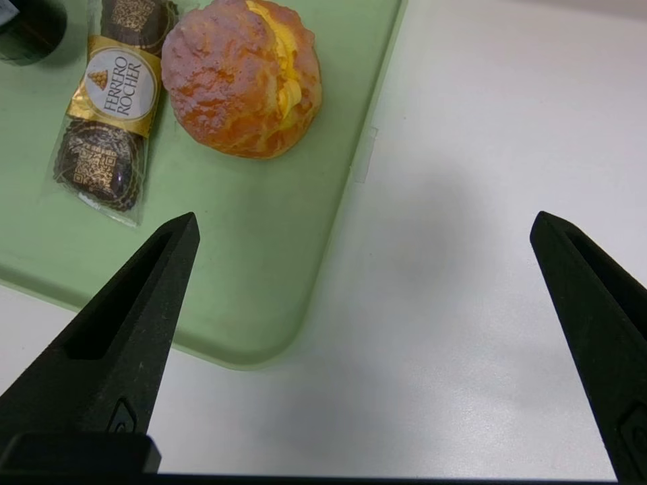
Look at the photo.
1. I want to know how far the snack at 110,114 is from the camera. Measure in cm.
21.9 cm
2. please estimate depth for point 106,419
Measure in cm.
7.1 cm
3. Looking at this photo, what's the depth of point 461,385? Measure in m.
0.212 m
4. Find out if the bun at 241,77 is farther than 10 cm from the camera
yes
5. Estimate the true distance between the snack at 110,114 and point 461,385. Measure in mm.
220 mm
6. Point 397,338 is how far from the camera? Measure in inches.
8.6 in
